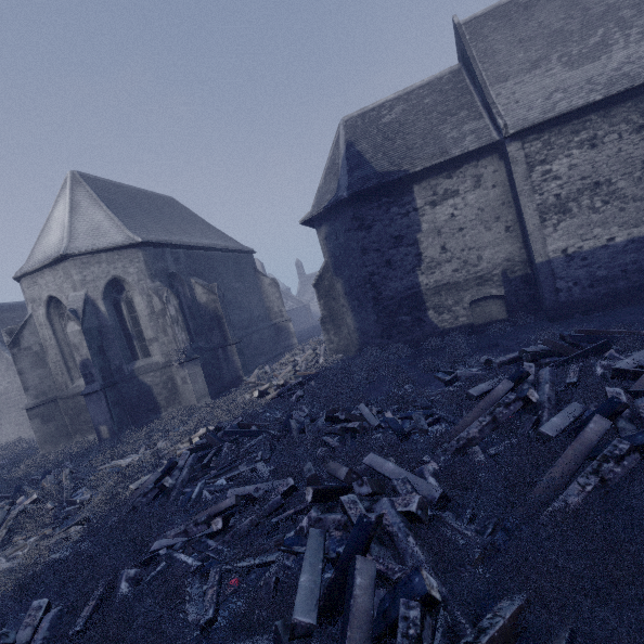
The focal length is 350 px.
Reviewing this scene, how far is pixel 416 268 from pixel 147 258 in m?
11.6

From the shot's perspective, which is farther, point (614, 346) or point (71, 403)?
point (71, 403)

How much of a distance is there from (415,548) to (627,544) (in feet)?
6.19

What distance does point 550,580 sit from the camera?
9.91ft

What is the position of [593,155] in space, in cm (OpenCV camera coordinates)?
(920, -565, 1167)

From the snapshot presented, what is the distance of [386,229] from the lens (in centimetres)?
1466

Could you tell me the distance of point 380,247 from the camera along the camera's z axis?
14.8 meters

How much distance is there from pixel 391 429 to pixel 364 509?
112 inches

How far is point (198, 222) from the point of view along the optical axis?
2207 cm

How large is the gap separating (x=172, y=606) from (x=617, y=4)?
21084 mm

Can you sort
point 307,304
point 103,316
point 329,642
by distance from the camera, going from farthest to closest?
point 307,304
point 103,316
point 329,642

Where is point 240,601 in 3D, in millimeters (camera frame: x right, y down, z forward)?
(-891, 3032, 3824)

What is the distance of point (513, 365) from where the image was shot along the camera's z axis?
857cm

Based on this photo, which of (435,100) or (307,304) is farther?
(307,304)

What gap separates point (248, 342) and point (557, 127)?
678 inches

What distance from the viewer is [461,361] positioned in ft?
34.7

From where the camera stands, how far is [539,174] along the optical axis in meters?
12.2

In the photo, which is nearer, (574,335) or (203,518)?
(203,518)

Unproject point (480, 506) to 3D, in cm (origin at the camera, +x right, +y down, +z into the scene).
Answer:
(191, 222, 422)

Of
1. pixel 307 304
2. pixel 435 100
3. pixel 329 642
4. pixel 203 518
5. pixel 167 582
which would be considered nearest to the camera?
pixel 329 642

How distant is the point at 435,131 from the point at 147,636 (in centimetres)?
1665

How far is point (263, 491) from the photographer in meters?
5.65

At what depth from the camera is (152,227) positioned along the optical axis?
55.6 ft
